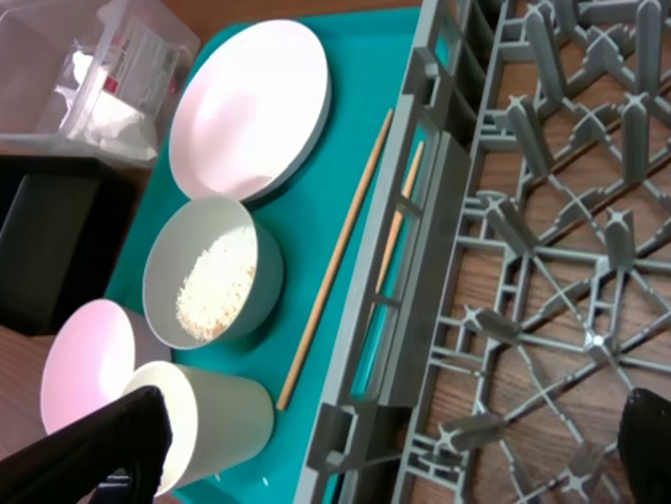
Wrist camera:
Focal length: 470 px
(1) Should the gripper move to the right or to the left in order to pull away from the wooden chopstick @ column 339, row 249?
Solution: right
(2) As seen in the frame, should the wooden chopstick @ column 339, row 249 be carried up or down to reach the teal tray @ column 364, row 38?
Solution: up
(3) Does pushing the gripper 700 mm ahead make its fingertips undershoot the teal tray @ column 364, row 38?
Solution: No
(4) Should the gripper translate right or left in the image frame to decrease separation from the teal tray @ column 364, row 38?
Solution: left
